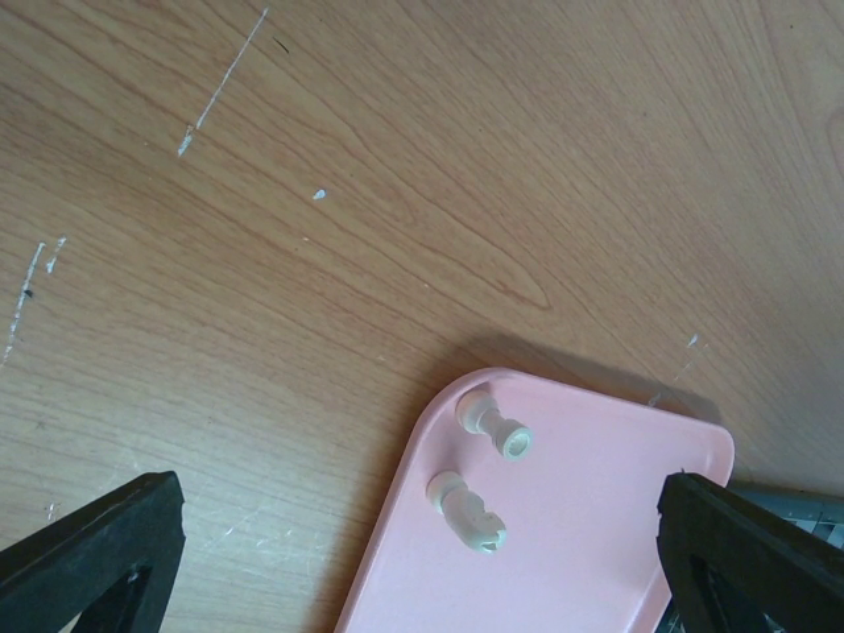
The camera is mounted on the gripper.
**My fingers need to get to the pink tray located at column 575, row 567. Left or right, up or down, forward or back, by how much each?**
Right 8.5 cm, down 16.8 cm, forward 12.5 cm.

